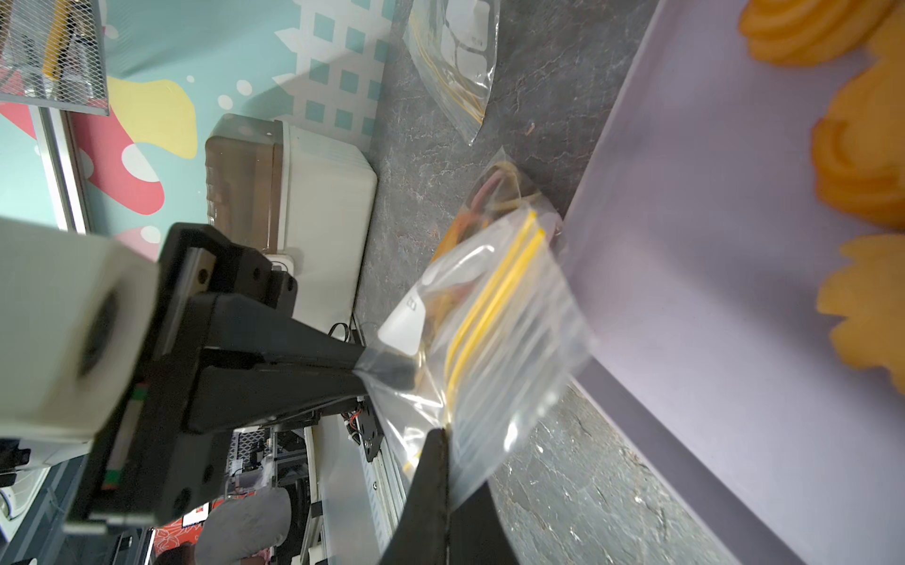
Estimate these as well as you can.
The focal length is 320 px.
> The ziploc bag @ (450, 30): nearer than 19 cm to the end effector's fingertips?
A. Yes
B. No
B
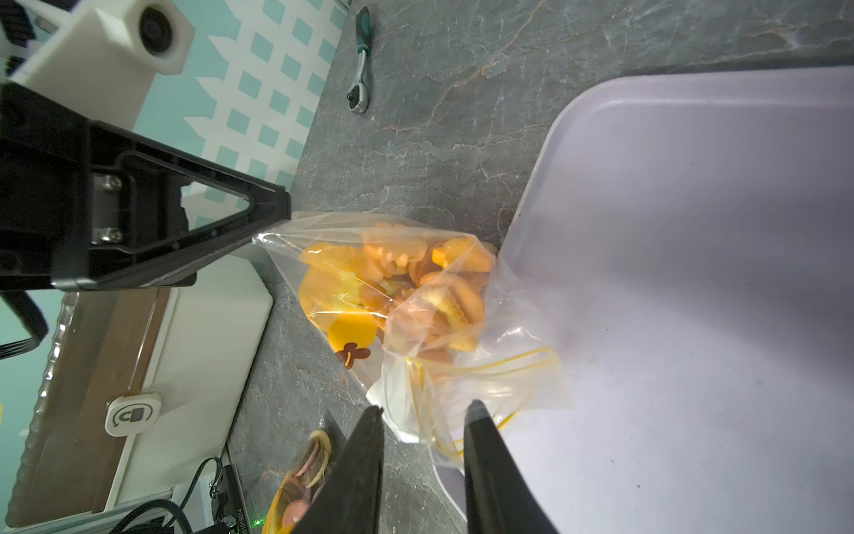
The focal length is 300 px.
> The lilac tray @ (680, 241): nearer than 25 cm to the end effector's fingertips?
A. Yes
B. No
A
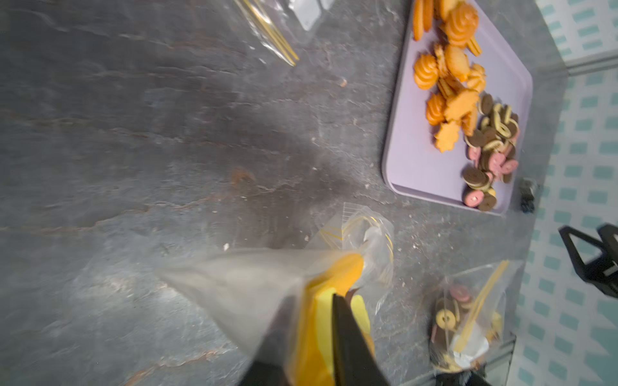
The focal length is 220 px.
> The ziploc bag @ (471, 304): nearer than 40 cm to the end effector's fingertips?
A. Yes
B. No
A
